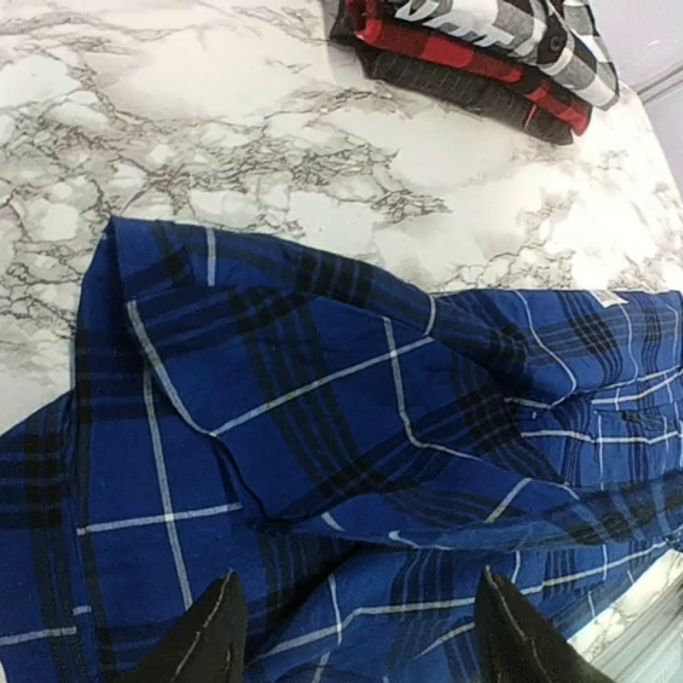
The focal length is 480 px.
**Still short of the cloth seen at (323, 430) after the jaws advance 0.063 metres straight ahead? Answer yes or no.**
Yes

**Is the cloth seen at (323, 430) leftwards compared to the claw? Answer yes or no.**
Yes

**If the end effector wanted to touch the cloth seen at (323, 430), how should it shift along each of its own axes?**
Left: 0.017 metres, down: 0.044 metres, forward: 0.131 metres

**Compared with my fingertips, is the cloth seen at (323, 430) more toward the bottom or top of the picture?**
Top

